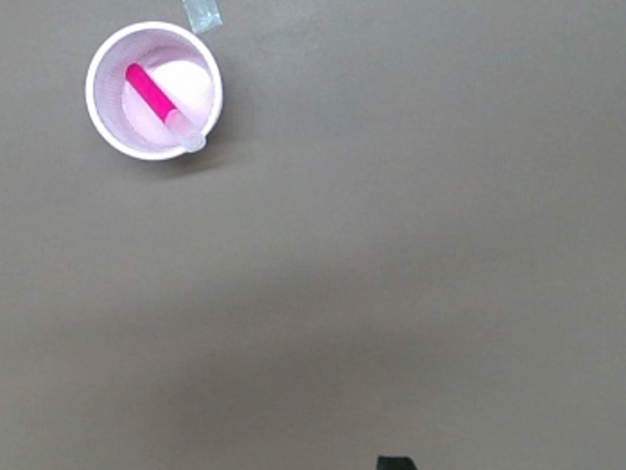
| 3D distance between the spot at pixel (296, 182) and the spot at pixel (45, 386) (cm) | 27 |
| the spot at pixel (434, 207) depth (from camera) (cm) | 57 |
| the spot at pixel (187, 427) distance to camera (cm) | 58 |
| camera depth of the spot at pixel (45, 386) (cm) | 57 |
| the spot at pixel (422, 178) depth from viewpoint (cm) | 57 |
| camera-to-spot at pixel (311, 173) distance (cm) | 56 |
| depth at the spot at pixel (257, 208) (cm) | 56 |
